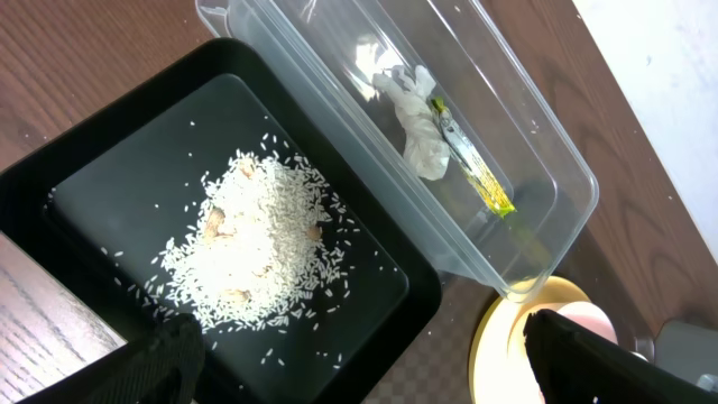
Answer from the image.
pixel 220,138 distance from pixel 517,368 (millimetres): 367
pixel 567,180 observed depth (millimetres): 308
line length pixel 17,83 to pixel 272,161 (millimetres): 171
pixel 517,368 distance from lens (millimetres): 380
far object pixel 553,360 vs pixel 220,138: pixel 220,138
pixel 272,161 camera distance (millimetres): 298
